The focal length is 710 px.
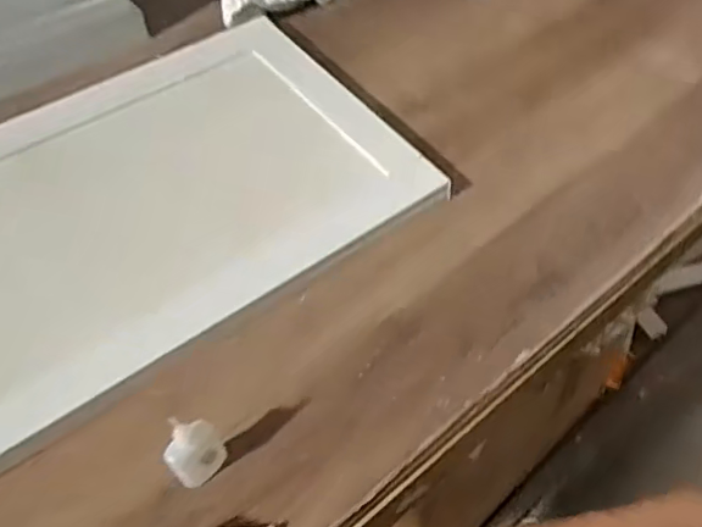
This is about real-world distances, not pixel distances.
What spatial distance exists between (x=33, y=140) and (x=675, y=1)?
37.06 inches

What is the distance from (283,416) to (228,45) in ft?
1.733

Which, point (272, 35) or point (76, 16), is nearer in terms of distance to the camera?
point (76, 16)

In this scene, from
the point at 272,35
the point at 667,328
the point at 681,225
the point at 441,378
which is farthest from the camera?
the point at 667,328

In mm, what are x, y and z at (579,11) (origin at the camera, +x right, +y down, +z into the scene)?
(359, -393, 1090)

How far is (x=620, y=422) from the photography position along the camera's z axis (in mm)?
1697

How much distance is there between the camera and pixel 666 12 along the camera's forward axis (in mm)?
1104

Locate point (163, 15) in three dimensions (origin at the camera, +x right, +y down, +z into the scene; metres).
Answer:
(-0.236, -0.330, 1.068)

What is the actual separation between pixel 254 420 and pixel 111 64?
54.6 cm

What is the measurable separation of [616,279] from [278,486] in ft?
1.384

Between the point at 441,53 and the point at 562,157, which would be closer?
the point at 562,157

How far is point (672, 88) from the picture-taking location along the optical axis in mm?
876

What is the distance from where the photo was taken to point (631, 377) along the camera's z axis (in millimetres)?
1693

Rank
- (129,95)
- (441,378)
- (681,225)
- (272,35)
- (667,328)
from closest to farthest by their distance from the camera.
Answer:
(441,378) → (681,225) → (129,95) → (272,35) → (667,328)

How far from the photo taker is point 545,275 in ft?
2.528

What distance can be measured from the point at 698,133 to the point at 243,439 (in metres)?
0.670

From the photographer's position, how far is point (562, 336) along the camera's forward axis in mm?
740

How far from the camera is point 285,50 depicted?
99.9 centimetres

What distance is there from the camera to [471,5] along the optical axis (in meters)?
1.094

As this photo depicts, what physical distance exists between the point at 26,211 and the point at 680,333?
4.814 ft

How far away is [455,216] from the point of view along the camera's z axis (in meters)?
0.818

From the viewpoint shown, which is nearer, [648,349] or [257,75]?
[257,75]

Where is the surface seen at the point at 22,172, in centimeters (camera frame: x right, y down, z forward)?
(-30.6, -8.5, 79.4)
